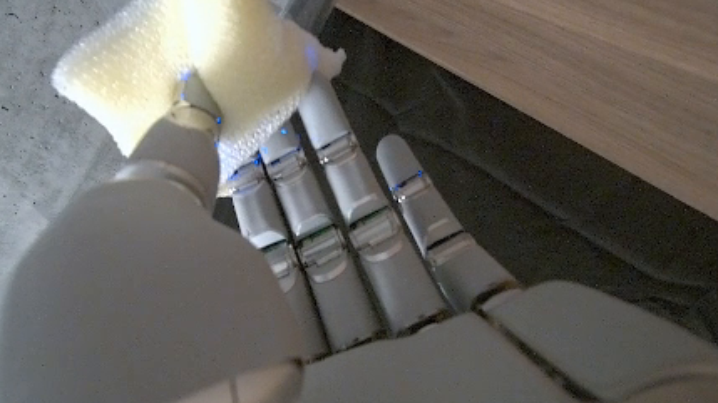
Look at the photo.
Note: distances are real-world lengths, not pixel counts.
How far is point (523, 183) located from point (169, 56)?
Approx. 43.6 cm.
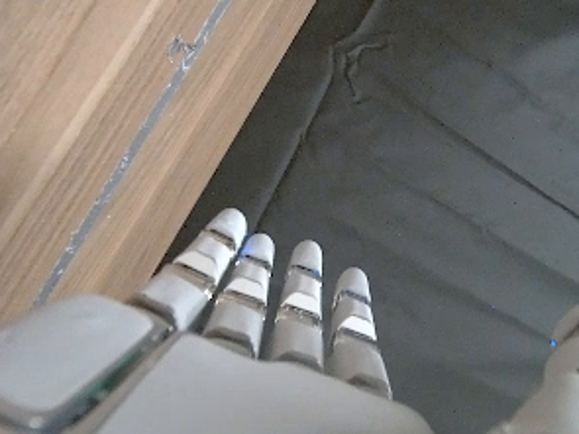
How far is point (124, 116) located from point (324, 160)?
Approx. 33.8 cm.
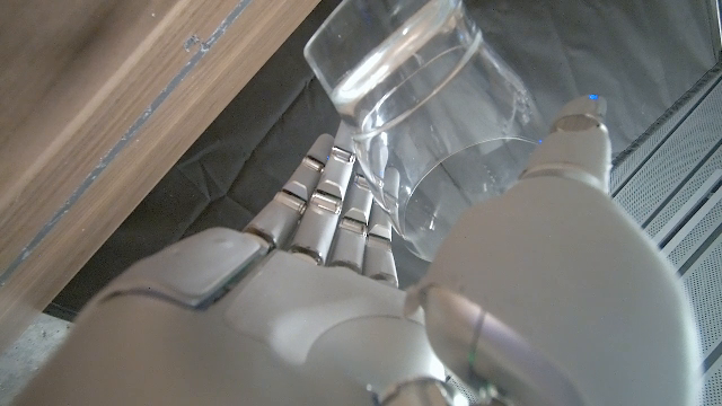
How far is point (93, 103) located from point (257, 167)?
Approx. 35.7 cm.
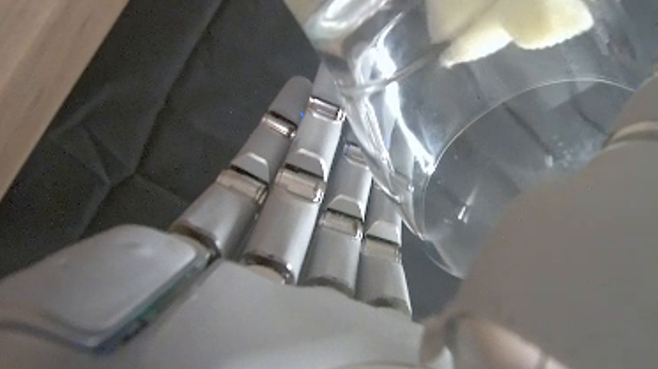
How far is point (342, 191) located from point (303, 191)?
Approx. 1.5 cm.
